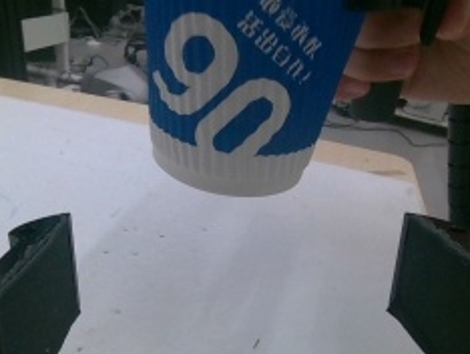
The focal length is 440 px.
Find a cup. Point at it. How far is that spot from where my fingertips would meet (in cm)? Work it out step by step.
Where the fingertips would meet: pixel (234, 264), depth ≈ 11.4 cm
Cup: pixel (252, 89), depth ≈ 11.5 cm
Forward = object depth - fingertip depth = 11.5 - 11.4 = 0.1 cm
Right of the fingertips ≈ 0.5 cm
Down from the fingertips ≈ -4.6 cm
Total distance = √(forward² + right² + down²) = √(0.1² + 0.5² + (-4.6)²) = 4.6 cm
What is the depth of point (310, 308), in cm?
26.7
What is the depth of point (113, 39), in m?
3.365
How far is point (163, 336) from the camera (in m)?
0.237
